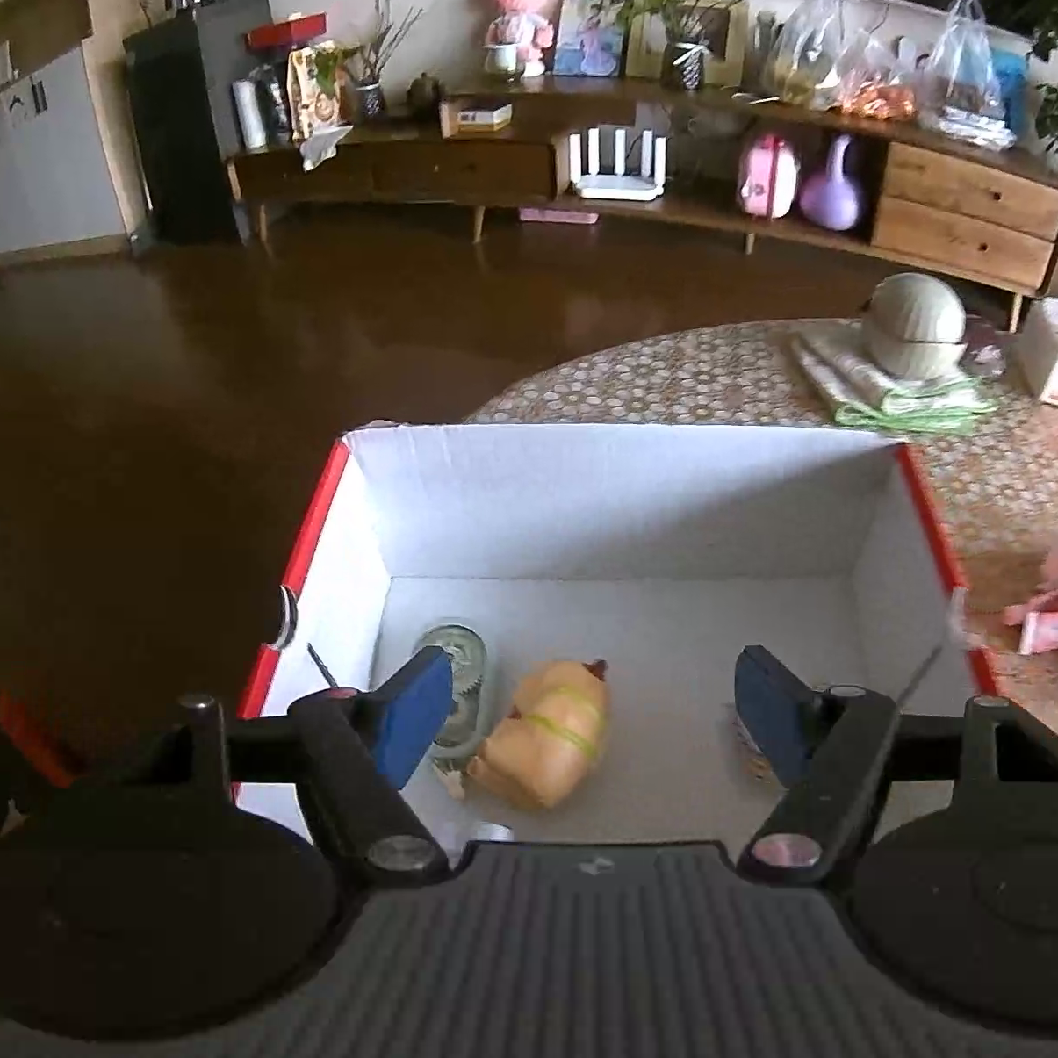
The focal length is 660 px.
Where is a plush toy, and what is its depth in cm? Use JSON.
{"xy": [545, 746], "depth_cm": 25.2}
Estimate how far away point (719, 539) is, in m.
0.338
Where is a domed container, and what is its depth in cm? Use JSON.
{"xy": [916, 322], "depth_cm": 44.7}
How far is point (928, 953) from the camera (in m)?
0.042
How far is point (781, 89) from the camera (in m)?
1.307
